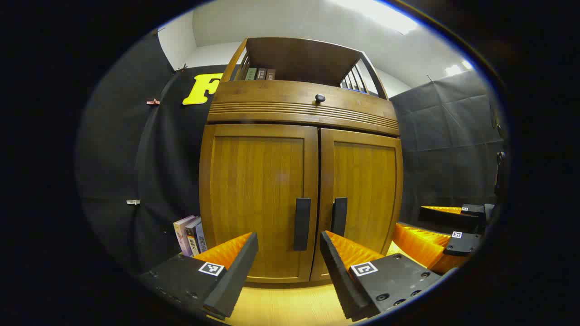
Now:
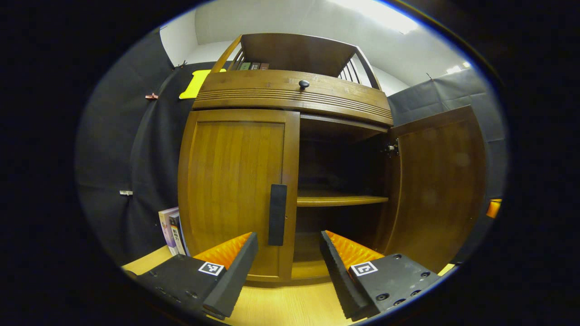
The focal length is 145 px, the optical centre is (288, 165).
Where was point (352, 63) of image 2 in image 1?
[357, 69]
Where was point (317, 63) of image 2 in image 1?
[323, 68]
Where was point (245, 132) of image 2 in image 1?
[266, 148]
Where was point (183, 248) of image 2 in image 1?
hidden
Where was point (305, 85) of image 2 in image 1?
[321, 99]
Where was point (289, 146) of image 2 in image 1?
[309, 161]
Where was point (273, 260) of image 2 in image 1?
[295, 263]
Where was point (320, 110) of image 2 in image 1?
[335, 125]
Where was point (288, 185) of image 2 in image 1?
[311, 198]
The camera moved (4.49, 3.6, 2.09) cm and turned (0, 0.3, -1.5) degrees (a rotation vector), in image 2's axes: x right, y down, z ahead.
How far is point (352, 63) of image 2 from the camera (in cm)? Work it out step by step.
Match in image 1: (357, 69)
Lens distortion: too large to triangulate
Depth ≈ 51.8 cm
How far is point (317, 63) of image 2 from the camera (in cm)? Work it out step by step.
Match in image 1: (323, 68)
Lens distortion: too large to triangulate
Depth ≈ 62.5 cm
